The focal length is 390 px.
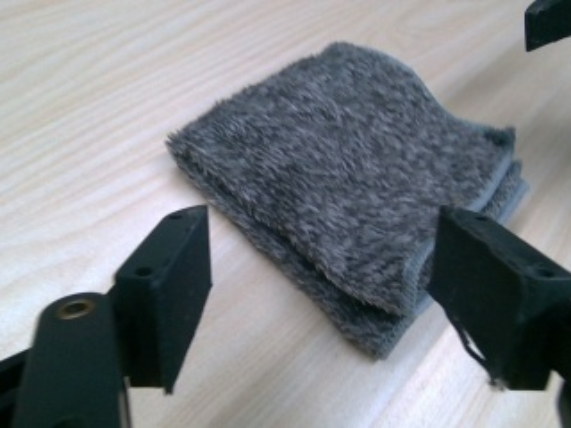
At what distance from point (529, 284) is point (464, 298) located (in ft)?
0.069

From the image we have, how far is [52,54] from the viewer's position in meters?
0.235

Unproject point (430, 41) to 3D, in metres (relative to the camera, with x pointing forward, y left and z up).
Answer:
(0.306, -0.116, 0.137)

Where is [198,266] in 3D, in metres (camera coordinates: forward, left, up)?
(0.093, 0.021, -0.013)

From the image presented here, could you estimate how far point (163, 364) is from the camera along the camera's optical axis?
2.90 inches

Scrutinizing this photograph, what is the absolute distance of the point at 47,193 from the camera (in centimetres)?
18.6

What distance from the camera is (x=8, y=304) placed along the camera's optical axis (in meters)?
0.158

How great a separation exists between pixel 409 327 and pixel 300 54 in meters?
0.196

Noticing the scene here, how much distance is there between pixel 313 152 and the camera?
198mm

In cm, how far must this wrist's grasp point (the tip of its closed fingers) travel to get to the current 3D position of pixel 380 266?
6.6

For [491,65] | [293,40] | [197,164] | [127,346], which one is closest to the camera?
[127,346]

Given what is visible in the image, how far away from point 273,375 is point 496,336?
0.102 meters

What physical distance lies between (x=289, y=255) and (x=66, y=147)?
0.423 ft

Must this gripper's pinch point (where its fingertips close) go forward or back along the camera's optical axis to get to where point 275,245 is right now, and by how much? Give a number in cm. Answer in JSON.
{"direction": "forward", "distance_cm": 7.1}

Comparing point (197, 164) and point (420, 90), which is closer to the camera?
point (197, 164)

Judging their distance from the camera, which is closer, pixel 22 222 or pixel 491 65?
pixel 22 222

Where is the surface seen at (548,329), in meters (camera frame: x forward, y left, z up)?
(0.073, -0.050, -0.022)

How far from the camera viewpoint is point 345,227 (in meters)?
0.182

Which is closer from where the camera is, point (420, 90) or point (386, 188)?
point (386, 188)

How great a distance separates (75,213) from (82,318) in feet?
0.442

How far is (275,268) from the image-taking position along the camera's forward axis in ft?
0.603

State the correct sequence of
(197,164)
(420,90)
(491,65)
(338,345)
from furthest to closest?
(491,65)
(420,90)
(197,164)
(338,345)

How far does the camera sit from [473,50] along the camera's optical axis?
0.309 meters

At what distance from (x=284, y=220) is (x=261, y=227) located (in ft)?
0.045

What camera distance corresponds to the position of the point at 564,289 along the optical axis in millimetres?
70

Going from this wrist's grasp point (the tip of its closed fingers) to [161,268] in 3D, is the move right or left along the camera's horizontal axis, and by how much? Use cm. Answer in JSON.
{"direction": "left", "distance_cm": 3.4}

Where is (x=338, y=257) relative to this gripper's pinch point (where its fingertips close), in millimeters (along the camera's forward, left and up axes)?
(60, -13, -12)
